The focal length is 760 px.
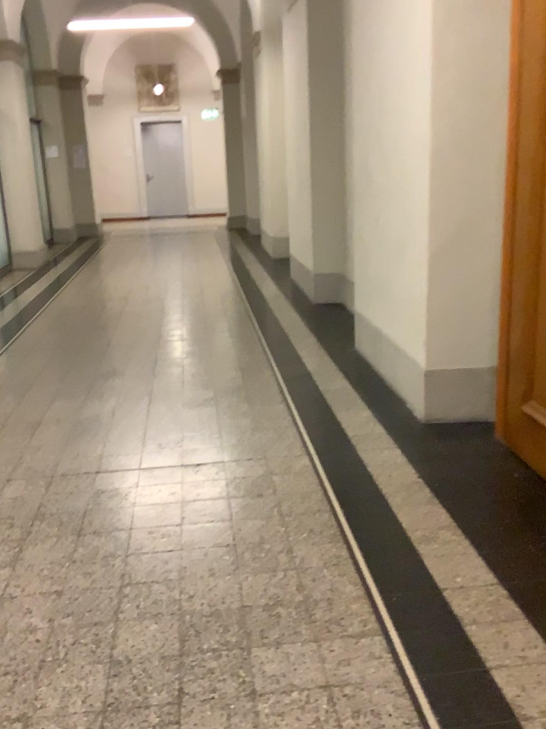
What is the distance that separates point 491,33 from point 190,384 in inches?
100

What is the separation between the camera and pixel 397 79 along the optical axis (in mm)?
4033

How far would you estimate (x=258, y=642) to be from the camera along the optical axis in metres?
2.25

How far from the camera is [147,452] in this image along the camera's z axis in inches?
145

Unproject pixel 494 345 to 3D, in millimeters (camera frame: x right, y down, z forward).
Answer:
(1127, -99, 3872)

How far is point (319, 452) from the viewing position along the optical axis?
3644 millimetres

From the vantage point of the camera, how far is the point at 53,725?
1942mm

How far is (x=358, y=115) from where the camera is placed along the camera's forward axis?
4.64 meters

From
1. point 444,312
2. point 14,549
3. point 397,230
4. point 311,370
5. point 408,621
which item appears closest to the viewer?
point 408,621

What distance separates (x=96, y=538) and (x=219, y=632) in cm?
80

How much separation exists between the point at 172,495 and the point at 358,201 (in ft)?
8.14

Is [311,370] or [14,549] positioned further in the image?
[311,370]

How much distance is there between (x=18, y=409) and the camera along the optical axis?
4334mm

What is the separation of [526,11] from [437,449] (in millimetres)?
1969

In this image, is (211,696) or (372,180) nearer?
(211,696)

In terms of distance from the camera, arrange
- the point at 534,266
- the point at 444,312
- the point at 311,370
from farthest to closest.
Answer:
1. the point at 311,370
2. the point at 444,312
3. the point at 534,266

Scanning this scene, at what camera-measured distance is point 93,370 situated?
195 inches

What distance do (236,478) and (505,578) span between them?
4.20 ft

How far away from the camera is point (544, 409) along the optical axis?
10.6 feet

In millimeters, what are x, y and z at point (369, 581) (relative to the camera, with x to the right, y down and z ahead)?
(319, 719, 2528)

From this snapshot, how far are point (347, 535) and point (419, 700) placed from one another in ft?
2.95

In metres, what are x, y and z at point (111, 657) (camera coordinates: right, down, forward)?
(-0.47, 0.85, 2.21)

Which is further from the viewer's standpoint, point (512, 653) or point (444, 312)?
point (444, 312)
